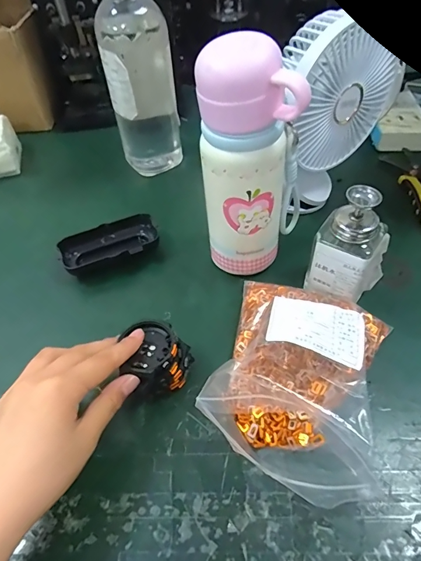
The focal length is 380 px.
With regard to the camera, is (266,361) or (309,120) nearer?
(266,361)

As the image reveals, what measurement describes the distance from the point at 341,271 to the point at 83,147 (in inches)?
17.93

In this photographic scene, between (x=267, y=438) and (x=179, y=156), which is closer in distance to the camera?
(x=267, y=438)

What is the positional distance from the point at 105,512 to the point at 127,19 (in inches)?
18.89

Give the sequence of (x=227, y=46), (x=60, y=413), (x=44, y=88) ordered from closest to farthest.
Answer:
1. (x=60, y=413)
2. (x=227, y=46)
3. (x=44, y=88)

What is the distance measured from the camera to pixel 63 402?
0.247 metres

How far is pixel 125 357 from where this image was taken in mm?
293

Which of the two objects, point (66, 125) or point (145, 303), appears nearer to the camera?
point (145, 303)

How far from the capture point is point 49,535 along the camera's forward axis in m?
0.270

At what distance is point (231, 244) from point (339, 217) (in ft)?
0.341

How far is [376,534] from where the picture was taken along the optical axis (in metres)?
0.261

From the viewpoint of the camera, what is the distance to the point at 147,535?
0.267 m

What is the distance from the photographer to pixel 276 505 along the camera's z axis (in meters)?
0.275

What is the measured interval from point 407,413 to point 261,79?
28.5 cm

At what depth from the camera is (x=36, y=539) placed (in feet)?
0.883

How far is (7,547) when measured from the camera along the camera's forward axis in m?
0.213

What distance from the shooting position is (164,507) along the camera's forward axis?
27.8 centimetres

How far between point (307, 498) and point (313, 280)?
0.191m

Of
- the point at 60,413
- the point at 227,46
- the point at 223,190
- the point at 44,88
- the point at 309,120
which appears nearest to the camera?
the point at 60,413

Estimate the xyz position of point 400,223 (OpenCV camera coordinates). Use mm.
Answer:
(227, -69, 454)

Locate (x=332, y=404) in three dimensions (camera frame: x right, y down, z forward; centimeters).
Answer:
(10.0, 10.2, 31.1)

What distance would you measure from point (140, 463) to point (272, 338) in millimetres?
143

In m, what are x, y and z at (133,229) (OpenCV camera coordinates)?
(-0.091, -0.060, 0.447)
